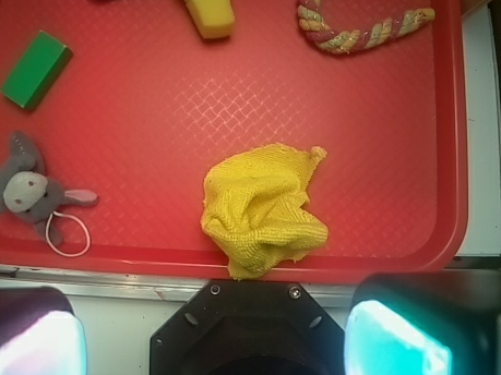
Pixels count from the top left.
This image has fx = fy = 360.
<question>Estimate the camera's range to the green block. (Unit: inches) No need to be exact.</question>
<answer>11</answer>
